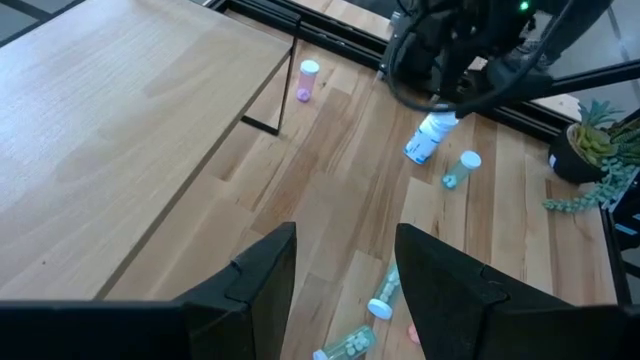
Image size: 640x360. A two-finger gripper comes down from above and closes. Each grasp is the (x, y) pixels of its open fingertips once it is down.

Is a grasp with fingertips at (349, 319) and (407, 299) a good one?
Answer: No

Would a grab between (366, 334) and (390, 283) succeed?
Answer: No

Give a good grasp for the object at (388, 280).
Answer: [[361, 284], [405, 321]]

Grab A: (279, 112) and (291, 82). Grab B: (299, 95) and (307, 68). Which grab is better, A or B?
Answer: B

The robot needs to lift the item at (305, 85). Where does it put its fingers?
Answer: [[292, 79], [321, 85]]

